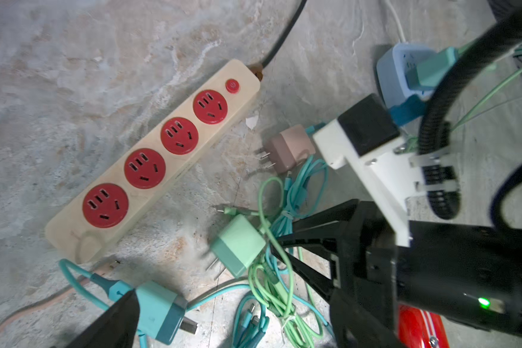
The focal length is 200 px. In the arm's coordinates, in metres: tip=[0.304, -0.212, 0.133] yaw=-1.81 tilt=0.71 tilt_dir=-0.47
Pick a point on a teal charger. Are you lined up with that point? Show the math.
Teal charger: pixel (162, 313)
Going straight down, the gripper lands at: (212, 260)
Gap right in the image ≈ -0.042 m
Gap up in the image ≈ -0.033 m
Image right, in the arm's axes = (cos(yaw), sin(yaw)) = (cos(-1.81), sin(-1.81)) = (-0.237, -0.972)
Image up, in the arm's axes = (-sin(yaw), cos(yaw)) = (0.972, -0.237)
Move = gap right × image right + gap up × image up = -0.042 × (-0.237, -0.972) + (-0.033) × (0.972, -0.237) = (-0.022, 0.049) m
New position = tip + move = (0.304, -0.212) + (-0.022, 0.049) = (0.282, -0.163) m
Length of the move = √((-0.022)² + 0.049²) = 0.054 m
Lined up (within 0.02 m)? 0.054 ≥ 0.02, so no
